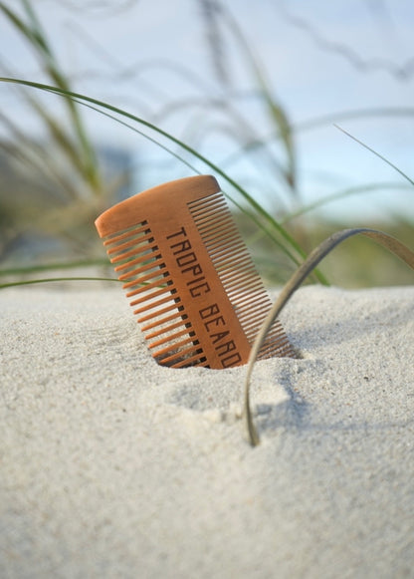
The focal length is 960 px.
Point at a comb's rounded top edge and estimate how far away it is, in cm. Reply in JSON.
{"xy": [157, 195], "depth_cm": 38.6}
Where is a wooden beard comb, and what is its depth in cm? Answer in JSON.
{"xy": [189, 275], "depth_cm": 38.8}
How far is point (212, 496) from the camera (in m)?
0.301
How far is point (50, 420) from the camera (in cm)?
32.7
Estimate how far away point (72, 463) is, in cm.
31.1
